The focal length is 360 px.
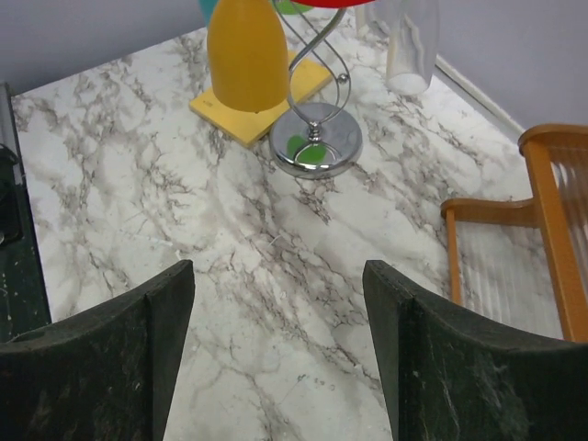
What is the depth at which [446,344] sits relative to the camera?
73 mm

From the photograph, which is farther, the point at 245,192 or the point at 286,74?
the point at 245,192

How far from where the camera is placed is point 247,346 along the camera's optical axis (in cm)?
42.8

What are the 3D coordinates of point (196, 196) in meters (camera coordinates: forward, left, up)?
(0.543, 0.149, 0.039)

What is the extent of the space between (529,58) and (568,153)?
0.252 metres

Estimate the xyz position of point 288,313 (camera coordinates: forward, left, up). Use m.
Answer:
(0.445, 0.008, -0.112)

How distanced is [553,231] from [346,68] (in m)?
0.475

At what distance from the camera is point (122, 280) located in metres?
0.480

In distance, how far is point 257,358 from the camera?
420 millimetres

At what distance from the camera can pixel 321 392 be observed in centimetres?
39.8

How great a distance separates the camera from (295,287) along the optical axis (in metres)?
0.462

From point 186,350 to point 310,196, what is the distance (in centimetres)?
26.4

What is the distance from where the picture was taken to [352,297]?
450 millimetres

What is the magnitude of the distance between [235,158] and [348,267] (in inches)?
9.92

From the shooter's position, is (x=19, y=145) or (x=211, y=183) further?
(x=19, y=145)

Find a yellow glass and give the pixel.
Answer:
(246,50)

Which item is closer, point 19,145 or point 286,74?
point 286,74

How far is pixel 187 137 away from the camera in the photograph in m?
0.605
